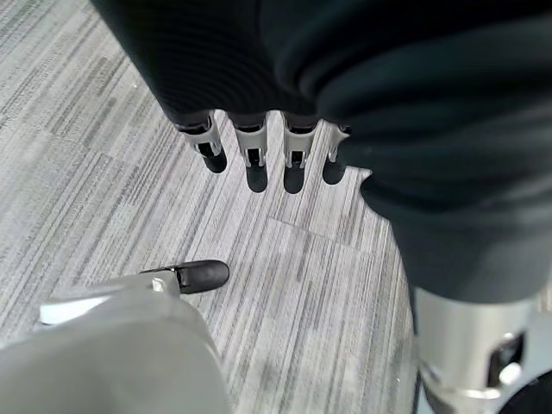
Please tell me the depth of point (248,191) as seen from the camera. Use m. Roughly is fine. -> 0.66 m.
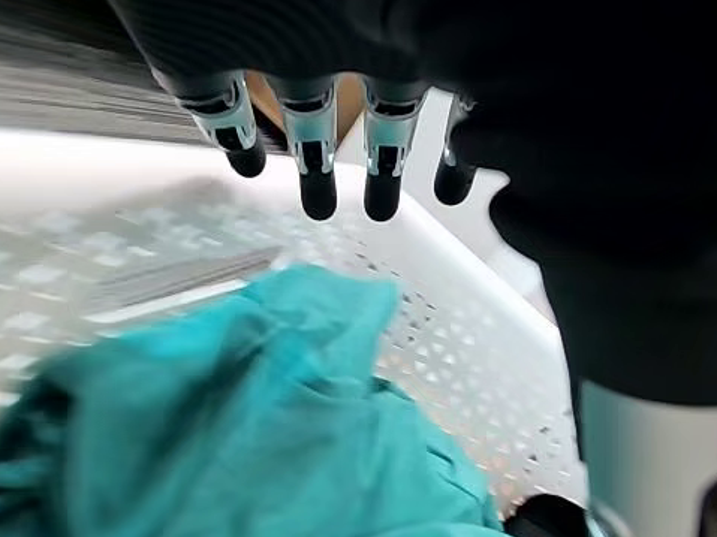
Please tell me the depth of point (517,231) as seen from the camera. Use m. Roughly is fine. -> 0.06 m.
